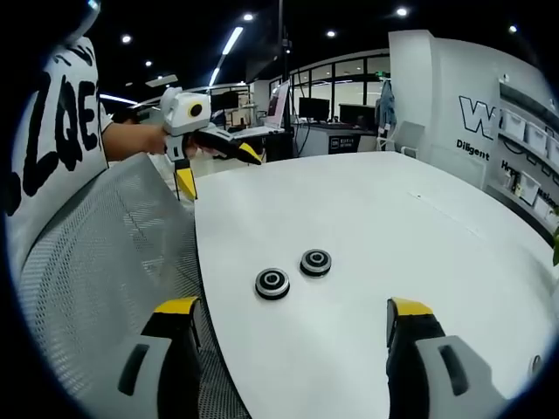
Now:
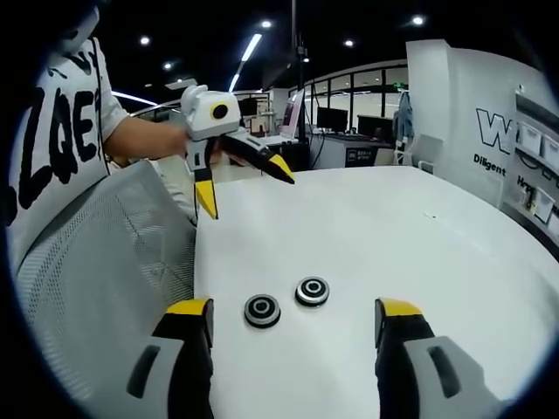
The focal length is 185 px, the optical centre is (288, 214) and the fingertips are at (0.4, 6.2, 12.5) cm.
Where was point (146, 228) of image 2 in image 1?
[147, 220]
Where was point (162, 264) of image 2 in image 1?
[163, 257]
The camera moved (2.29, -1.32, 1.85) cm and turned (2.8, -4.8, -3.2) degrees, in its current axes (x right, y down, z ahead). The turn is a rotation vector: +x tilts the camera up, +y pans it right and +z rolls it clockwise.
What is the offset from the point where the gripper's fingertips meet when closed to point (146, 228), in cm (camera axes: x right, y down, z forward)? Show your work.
Same point in image 1: (147, 220)
Lens distortion: too large to triangulate
Depth ~ 23.2 cm
Right of the camera ~ -22.9 cm
Down from the camera ~ 2.3 cm
From the fingertips = (right, down, depth) - fingertips = (-22.9, 2.3, 23.2) - (0.4, 6.2, 12.5) = (-23.3, -3.9, 10.7) cm
Between the fingers? no
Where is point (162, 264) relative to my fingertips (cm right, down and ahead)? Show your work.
Same point in image 1: (163, 257)
Lens distortion: too large to triangulate
Depth ~ 23.3 cm
Right of the camera ~ -19.9 cm
Down from the camera ~ 7.8 cm
From the fingertips = (right, down, depth) - fingertips = (-19.9, 7.8, 23.3) - (0.4, 6.2, 12.5) = (-20.3, 1.6, 10.8) cm
Between the fingers? no
